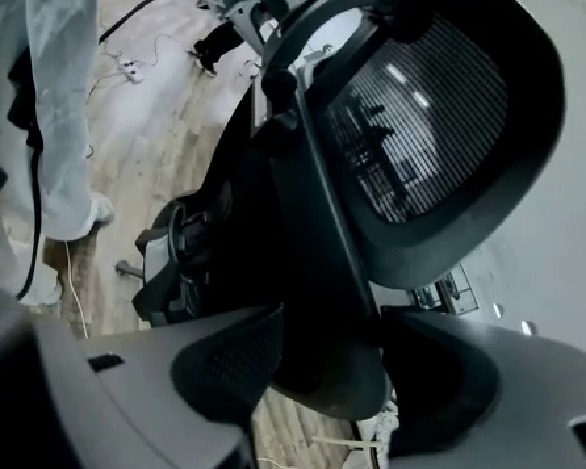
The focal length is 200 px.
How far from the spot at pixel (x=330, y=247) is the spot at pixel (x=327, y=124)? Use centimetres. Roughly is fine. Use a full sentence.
The direct distance between the spot at pixel (x=327, y=124) and the spot at pixel (x=330, y=247) works out to 11 cm.
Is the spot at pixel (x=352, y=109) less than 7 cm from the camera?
No.
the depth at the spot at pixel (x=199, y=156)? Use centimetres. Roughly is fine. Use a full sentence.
The z-distance from the camera to the spot at pixel (x=199, y=156) is 130 cm.
